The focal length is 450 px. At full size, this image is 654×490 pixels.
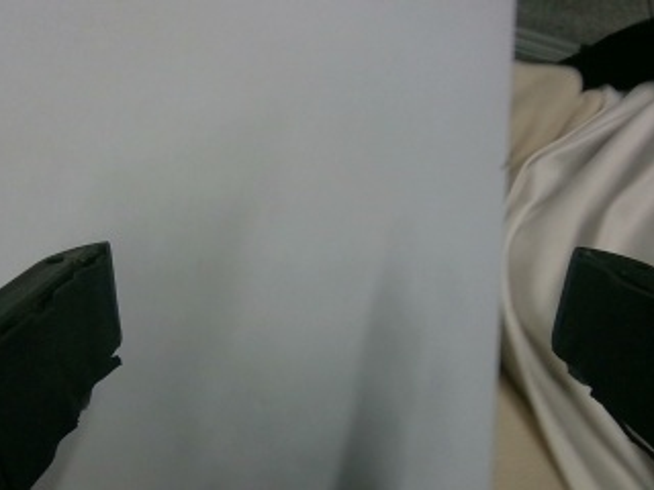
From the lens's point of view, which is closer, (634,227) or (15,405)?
(15,405)

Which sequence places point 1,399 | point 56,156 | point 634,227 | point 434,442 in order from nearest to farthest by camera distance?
1. point 1,399
2. point 434,442
3. point 56,156
4. point 634,227

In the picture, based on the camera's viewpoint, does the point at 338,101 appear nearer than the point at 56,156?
No

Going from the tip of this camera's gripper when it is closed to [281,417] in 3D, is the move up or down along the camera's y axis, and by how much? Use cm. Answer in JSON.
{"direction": "down", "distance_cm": 4.6}

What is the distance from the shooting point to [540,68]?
12.90 inches

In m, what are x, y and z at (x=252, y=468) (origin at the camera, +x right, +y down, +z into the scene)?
(-0.022, 0.066, 0.128)

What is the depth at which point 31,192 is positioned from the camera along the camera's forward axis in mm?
155

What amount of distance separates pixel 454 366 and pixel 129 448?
0.106 metres

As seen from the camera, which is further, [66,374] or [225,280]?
[225,280]

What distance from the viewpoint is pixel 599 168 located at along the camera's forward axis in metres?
0.253

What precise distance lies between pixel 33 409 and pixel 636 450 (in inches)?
8.52

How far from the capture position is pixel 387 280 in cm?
16.4

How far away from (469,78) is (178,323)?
0.178 meters

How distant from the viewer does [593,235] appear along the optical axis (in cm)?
22.7

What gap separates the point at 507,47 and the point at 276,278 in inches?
7.11

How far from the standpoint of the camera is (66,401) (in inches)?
2.78

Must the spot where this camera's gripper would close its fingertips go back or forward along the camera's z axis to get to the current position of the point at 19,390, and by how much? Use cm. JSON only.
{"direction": "back", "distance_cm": 5.4}

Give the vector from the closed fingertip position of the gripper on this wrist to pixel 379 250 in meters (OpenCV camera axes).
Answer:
(0.018, -0.006, 0.056)

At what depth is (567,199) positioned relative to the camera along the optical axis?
0.812 feet

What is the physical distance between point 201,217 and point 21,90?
0.320ft

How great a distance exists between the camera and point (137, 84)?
186mm

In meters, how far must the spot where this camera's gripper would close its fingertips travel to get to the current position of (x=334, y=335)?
0.044

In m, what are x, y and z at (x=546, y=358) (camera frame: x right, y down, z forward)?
(0.100, 0.052, 0.209)

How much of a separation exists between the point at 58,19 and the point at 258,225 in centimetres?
14.2

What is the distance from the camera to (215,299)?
5.88 inches

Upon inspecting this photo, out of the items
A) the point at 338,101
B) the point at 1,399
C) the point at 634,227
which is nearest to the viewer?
the point at 1,399

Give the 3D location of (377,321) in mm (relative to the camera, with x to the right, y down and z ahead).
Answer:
(17, 27, 156)
